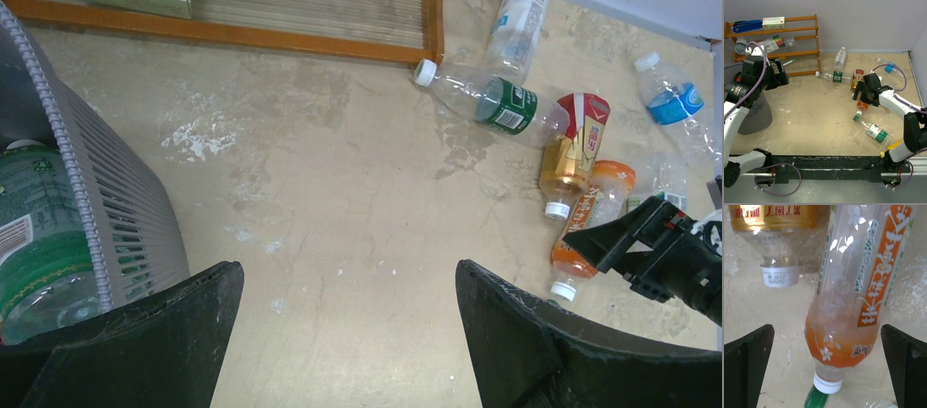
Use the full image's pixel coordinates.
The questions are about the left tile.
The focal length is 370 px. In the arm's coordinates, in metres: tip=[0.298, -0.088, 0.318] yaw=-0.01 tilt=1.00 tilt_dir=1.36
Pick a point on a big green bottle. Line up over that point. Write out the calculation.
Big green bottle: pixel (34, 247)
Spot straight below the gripper: (281, 258)
Offset right in the picture: about -0.145 m
Offset up in the picture: about 0.009 m
Picture right, in the arm's axes = (cos(yaw), sin(yaw)) = (cos(-0.01), sin(-0.01)) = (1.000, -0.010)
Picture up, in the arm's axes = (-sin(yaw), cos(yaw)) = (0.010, 1.000)
Move = offset right * picture right + offset up * picture up = -0.145 * (1.000, -0.010) + 0.009 * (0.010, 1.000) = (-0.145, 0.010) m
Target = tip + move = (0.298, -0.088) + (-0.145, 0.010) = (0.153, -0.078) m
Length of the move = sqrt((-0.145)^2 + 0.010^2) = 0.145 m
Already lined up (within 0.02 m)? 0.145 >= 0.02, so no
